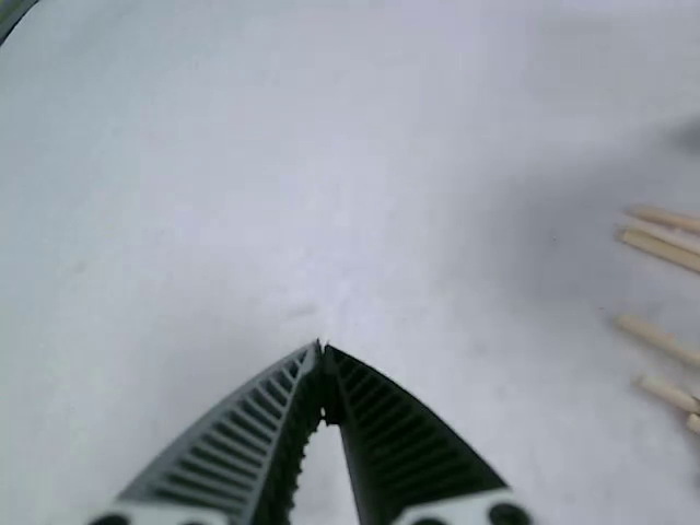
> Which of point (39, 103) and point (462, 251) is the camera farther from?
point (39, 103)
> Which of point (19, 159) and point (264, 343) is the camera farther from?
point (19, 159)
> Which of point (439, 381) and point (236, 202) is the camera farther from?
point (236, 202)
